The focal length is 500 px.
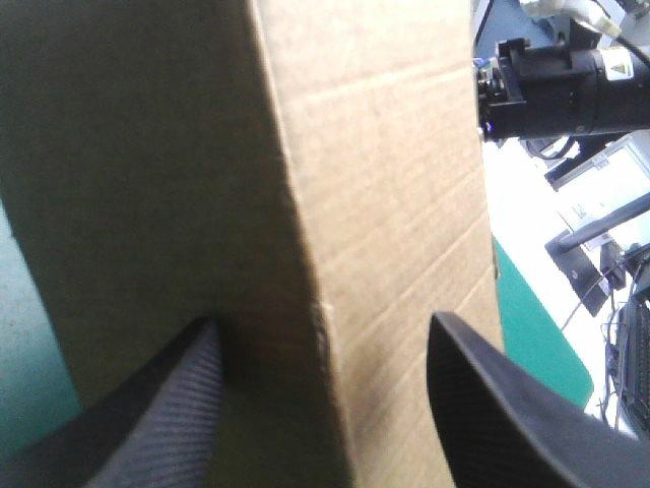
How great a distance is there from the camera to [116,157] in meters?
0.121

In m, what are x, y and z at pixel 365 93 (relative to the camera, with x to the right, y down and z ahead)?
(0.011, -0.030, 0.121)

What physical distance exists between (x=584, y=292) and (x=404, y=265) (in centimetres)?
116.5

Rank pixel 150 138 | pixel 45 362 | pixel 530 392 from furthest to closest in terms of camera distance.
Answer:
1. pixel 45 362
2. pixel 150 138
3. pixel 530 392

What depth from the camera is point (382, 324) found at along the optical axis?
127 mm

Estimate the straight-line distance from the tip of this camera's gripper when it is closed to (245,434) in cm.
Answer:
3.3

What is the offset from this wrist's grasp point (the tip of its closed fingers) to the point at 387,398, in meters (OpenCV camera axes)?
(0.016, 0.015, 0.010)

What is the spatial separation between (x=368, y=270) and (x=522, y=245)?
1078 millimetres

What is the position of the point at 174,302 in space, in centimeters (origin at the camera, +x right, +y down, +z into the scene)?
(-3.7, 2.1, 12.7)

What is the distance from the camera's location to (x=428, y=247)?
154 millimetres

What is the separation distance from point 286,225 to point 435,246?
0.073 m

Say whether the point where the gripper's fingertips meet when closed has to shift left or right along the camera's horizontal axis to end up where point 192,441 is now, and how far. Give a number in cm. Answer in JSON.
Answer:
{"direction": "left", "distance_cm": 2.6}

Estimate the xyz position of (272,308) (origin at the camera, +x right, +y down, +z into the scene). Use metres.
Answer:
(-0.010, 0.019, 0.109)

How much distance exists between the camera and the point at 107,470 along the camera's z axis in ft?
0.201

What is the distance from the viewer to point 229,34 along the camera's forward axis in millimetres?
93

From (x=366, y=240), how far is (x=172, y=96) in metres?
0.054

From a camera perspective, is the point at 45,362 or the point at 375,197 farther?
the point at 45,362

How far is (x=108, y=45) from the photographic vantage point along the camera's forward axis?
0.365 ft

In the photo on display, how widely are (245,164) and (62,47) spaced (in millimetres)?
58

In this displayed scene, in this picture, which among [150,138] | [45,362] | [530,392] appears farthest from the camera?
[45,362]

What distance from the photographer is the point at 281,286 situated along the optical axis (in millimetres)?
106

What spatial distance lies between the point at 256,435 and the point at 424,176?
86 millimetres

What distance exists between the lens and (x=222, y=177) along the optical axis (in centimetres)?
10.4

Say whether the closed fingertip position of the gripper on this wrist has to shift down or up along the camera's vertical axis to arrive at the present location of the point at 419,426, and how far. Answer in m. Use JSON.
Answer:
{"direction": "down", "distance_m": 0.028}

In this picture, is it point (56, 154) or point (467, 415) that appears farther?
point (56, 154)

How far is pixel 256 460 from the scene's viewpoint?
131mm

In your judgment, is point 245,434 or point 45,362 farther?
point 45,362
